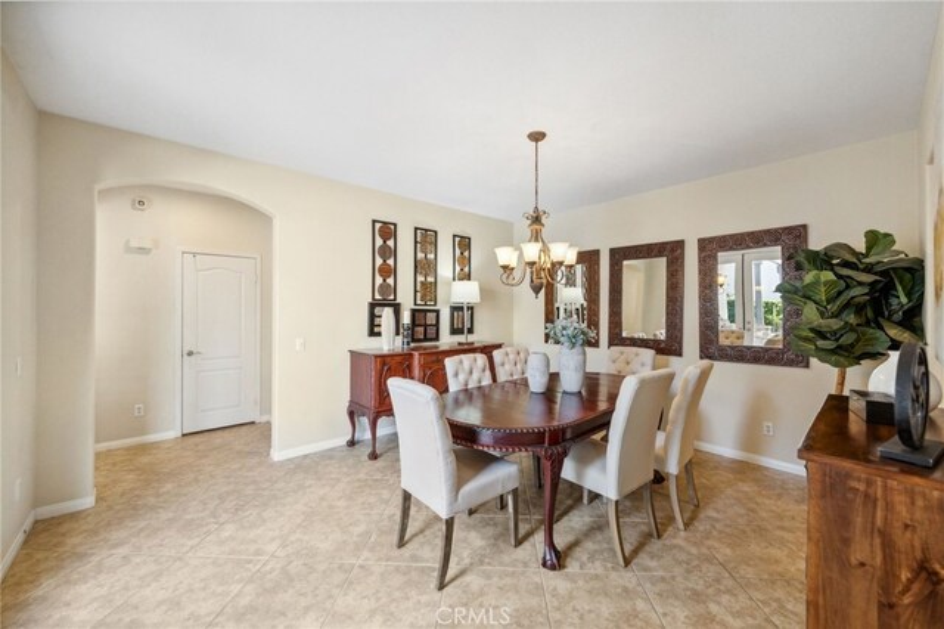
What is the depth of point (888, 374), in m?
1.707
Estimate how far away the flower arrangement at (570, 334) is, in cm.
274.8
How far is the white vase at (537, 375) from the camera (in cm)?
271.5
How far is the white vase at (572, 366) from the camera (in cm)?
275.6
